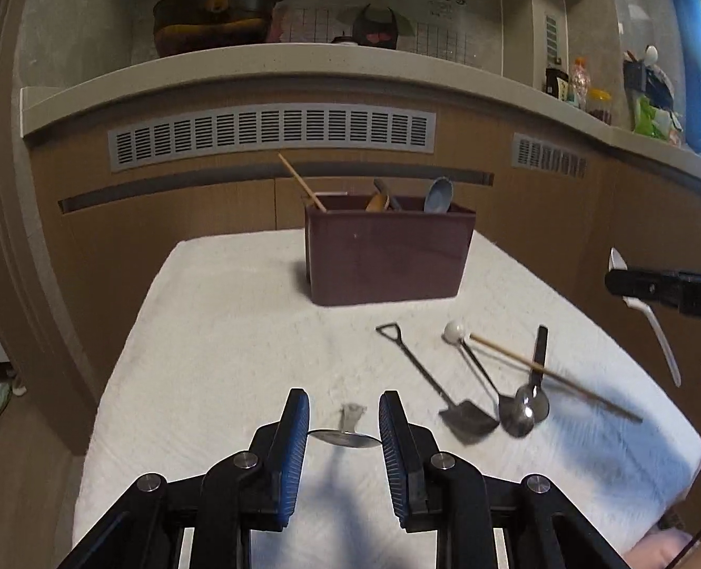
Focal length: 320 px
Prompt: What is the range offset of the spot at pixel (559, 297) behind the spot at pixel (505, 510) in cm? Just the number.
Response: 34.1

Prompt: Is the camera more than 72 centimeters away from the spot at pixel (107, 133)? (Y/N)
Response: N

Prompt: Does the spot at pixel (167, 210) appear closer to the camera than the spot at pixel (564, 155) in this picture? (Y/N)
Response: Y

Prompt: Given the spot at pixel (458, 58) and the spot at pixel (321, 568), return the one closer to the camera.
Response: spot at pixel (321, 568)

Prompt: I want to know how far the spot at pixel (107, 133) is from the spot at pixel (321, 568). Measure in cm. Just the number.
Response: 65.3

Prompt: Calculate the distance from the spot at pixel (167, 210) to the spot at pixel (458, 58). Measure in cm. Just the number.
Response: 113.9

